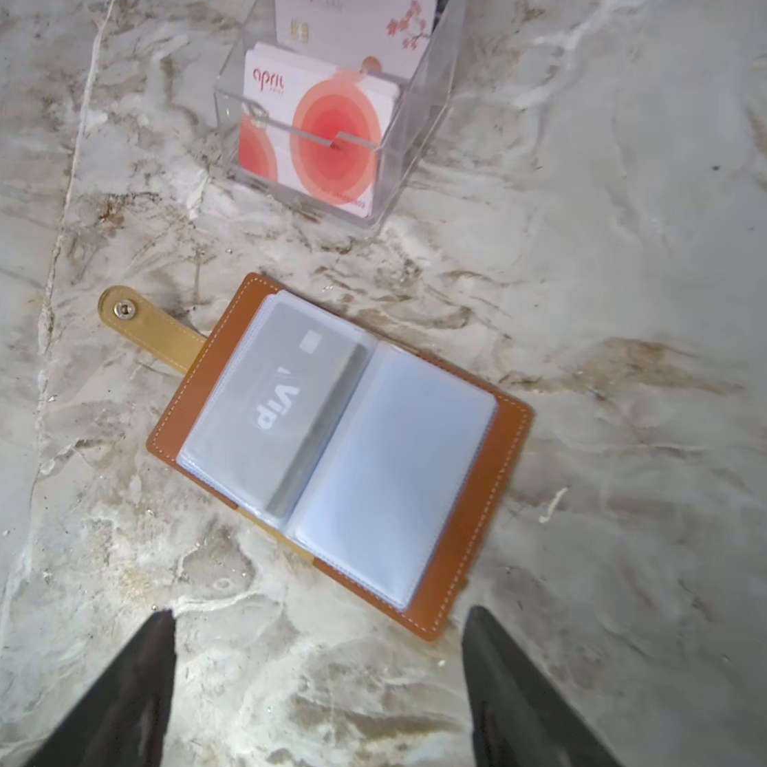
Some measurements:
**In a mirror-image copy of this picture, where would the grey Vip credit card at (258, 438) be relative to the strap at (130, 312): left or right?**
left

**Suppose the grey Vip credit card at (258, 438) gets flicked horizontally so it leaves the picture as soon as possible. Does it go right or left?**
left

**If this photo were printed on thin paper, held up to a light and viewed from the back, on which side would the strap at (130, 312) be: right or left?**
right

